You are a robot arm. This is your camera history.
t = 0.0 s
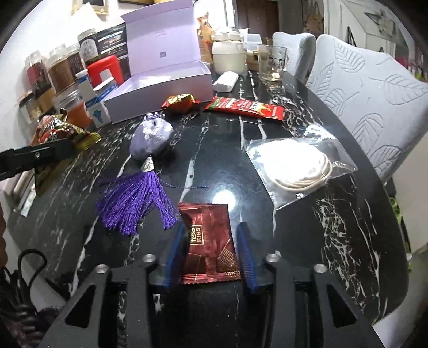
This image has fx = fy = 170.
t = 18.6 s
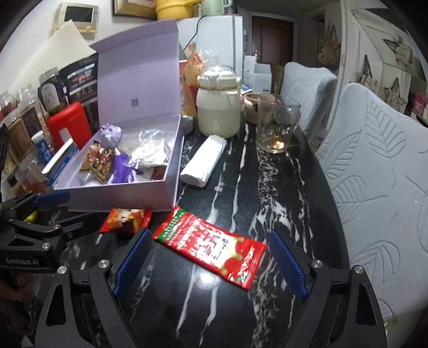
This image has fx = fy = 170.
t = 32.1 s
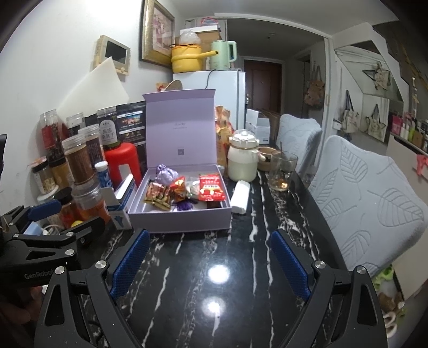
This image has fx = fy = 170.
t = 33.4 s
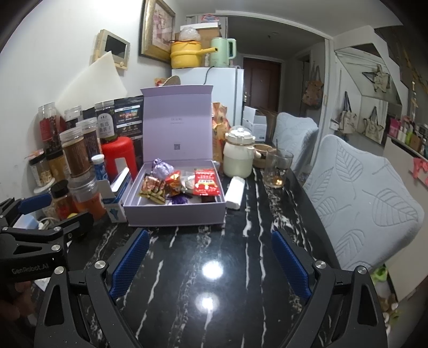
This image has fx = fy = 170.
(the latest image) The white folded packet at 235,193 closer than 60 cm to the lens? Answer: Yes
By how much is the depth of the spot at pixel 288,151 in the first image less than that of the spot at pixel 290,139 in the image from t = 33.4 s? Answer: 60.3 cm
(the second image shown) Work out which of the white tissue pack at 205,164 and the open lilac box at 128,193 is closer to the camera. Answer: The open lilac box
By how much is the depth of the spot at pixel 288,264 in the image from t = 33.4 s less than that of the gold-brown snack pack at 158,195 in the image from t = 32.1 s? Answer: 32.6 cm
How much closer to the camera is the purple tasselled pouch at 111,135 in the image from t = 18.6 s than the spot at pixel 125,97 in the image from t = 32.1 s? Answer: 32.4 cm
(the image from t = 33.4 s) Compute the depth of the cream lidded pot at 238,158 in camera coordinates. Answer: 48.7 cm
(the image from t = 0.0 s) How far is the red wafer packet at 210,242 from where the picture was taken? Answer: 12.2 cm
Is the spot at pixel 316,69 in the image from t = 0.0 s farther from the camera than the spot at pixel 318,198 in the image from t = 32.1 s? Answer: No
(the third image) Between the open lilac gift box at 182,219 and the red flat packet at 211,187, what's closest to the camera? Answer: The open lilac gift box
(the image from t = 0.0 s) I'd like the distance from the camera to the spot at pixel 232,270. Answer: 10.9 cm
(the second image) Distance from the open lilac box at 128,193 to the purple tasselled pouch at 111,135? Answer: 16.5 cm
